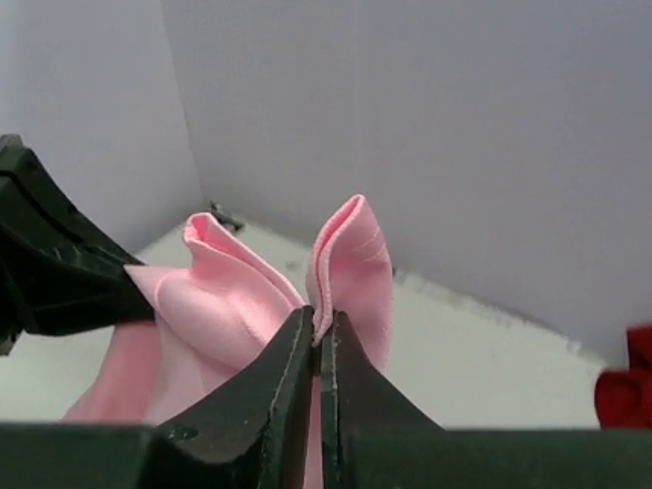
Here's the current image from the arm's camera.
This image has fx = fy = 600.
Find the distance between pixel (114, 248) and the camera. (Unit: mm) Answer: It's about 341 millimetres away.
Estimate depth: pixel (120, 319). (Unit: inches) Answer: Maybe 13.8 inches.
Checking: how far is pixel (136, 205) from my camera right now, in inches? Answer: Maybe 44.2 inches.
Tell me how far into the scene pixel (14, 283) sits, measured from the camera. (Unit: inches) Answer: It's 12.5 inches away.
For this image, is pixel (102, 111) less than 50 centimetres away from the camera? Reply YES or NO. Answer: NO
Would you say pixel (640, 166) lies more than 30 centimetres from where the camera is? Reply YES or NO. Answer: YES
